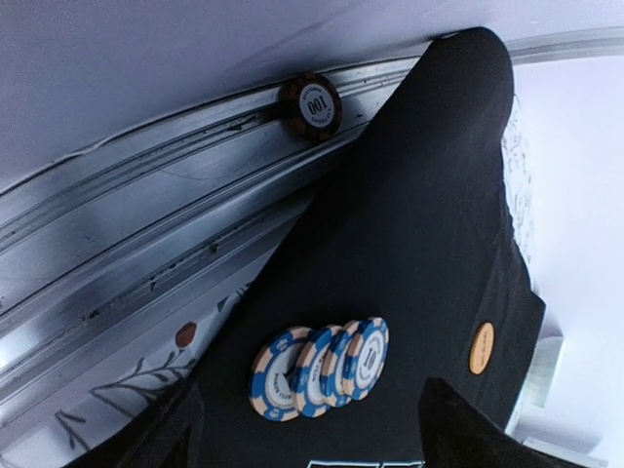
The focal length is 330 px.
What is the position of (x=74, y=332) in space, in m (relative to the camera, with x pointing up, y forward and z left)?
(-0.033, 0.084, 0.074)

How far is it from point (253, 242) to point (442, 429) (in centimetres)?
9.3

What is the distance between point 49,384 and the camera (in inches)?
2.71

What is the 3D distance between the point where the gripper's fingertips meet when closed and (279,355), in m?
0.02

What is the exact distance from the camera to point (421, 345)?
186 mm

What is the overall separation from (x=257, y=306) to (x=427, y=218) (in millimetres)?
108

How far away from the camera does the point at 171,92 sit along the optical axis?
0.320ft

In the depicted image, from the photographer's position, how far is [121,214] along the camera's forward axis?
120mm

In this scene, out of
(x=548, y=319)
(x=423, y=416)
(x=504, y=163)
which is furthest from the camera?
(x=548, y=319)

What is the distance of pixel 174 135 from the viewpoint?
0.441 feet

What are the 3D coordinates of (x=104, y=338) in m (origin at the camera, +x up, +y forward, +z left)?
(-0.034, 0.087, 0.064)

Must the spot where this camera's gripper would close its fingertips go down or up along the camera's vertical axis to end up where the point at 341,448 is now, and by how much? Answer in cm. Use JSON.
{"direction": "down", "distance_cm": 6.1}

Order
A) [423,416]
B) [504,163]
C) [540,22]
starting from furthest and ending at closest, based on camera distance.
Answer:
[504,163] > [540,22] > [423,416]

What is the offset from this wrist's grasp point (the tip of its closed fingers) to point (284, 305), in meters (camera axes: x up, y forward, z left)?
(0.025, 0.020, 0.009)

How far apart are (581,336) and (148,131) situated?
24.32 inches

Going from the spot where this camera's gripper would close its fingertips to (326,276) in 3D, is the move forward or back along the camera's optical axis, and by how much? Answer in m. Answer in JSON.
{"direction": "forward", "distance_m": 0.031}

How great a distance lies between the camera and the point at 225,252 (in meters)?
0.12

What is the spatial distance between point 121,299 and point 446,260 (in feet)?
0.59

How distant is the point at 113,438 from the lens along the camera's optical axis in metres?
0.06

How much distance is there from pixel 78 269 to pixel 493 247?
290 mm

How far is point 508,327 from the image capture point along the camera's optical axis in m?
0.32

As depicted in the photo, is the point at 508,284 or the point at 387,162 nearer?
the point at 387,162

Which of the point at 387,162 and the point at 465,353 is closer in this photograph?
the point at 387,162

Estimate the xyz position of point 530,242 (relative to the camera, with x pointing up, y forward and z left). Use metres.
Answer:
(-0.017, 0.387, -0.305)

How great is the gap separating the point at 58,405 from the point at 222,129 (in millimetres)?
132

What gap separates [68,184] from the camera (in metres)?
0.11

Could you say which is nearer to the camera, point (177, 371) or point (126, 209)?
point (177, 371)
